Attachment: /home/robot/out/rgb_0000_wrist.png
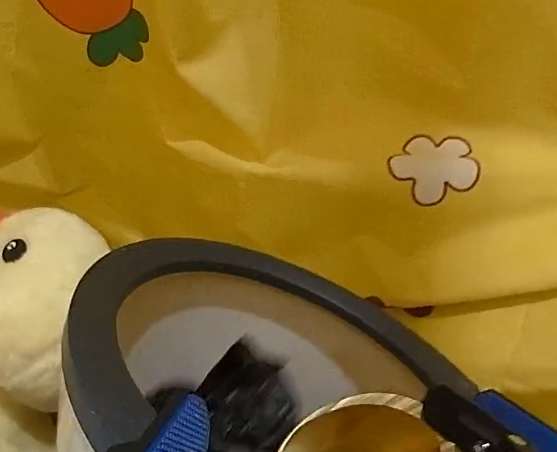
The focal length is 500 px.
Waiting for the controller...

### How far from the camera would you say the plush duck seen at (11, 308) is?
0.267 metres.

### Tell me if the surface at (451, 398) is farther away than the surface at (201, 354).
No.

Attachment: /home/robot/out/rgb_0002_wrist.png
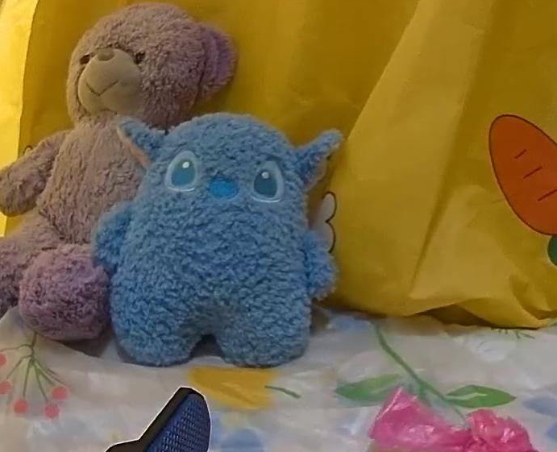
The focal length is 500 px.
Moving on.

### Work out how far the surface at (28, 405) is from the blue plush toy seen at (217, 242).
0.184 metres.

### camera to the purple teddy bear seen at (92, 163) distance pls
0.477 metres.

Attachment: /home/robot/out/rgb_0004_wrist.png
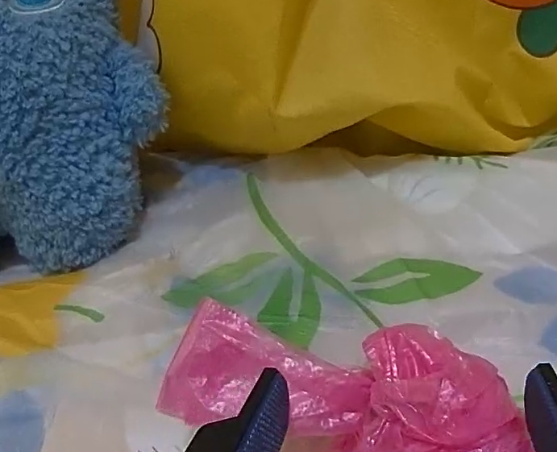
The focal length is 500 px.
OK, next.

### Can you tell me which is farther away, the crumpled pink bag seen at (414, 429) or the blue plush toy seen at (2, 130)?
The blue plush toy.

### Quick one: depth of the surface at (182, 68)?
0.242 metres.

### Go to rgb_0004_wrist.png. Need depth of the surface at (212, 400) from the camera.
0.129 metres.

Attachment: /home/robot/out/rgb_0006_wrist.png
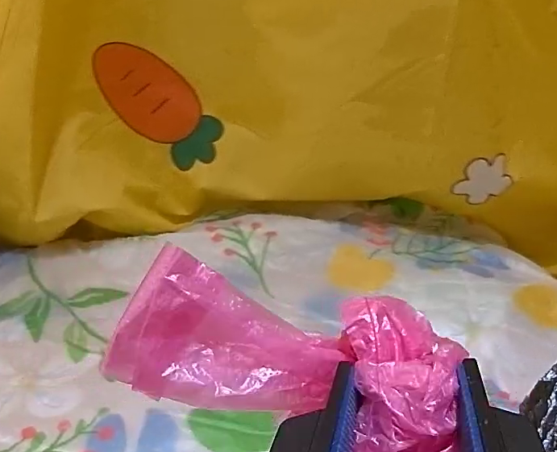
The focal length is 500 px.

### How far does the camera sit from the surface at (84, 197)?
0.451 metres.

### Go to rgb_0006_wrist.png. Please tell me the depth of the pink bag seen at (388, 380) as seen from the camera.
0.104 metres.

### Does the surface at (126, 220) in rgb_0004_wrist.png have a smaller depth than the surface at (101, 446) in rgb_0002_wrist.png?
Yes.

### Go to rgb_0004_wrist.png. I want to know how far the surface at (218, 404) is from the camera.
0.128 metres.

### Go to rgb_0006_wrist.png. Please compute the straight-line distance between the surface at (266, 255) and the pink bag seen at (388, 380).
0.363 metres.

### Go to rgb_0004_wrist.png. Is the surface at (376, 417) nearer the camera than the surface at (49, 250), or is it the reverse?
The surface at (376, 417).

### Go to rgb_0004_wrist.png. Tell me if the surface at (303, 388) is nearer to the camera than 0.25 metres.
Yes.

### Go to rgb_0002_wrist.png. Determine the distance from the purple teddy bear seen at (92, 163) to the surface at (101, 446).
0.287 metres.

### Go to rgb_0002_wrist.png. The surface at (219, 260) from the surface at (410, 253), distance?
0.148 metres.

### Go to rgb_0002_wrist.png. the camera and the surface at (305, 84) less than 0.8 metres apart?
Yes.

